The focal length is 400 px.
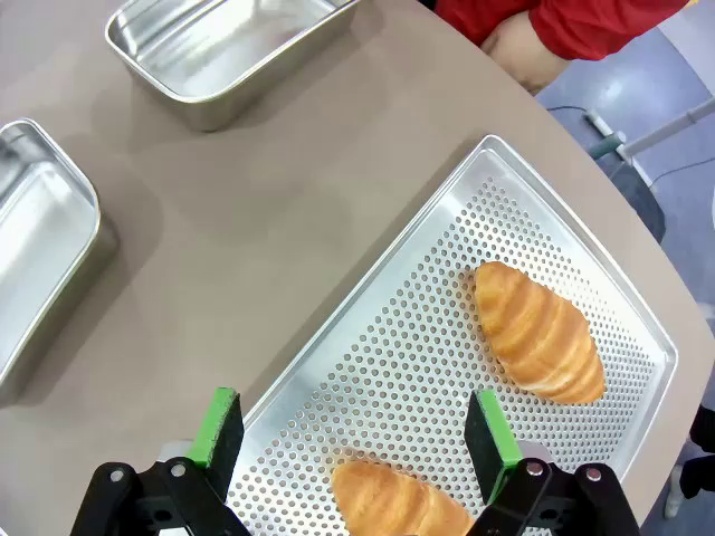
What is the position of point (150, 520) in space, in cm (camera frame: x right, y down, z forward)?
(-5.3, 6.2, 8.0)

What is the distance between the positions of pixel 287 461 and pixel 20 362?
0.597 feet

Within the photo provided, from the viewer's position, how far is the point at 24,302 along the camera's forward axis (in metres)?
0.214

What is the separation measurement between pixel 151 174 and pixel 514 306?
0.266 m

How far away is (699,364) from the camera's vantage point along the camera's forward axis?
0.341m

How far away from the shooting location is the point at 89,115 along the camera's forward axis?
24.7cm

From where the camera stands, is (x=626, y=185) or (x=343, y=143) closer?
(x=343, y=143)

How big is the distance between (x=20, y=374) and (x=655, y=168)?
2.264m

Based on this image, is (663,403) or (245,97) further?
(663,403)

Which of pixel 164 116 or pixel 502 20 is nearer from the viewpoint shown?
pixel 164 116

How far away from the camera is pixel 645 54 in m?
1.788

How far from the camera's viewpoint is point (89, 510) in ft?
0.212

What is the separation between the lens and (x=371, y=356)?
26.5cm

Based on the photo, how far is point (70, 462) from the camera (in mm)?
209

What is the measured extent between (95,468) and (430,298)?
0.267 metres

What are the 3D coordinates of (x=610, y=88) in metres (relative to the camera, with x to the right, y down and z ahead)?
(1.276, -0.954, 1.610)

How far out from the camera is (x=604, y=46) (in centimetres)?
31.1

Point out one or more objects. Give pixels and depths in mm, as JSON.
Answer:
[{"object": "perforated tray", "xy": [369, 336], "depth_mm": 266}, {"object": "desk", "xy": [257, 223], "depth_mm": 263}]
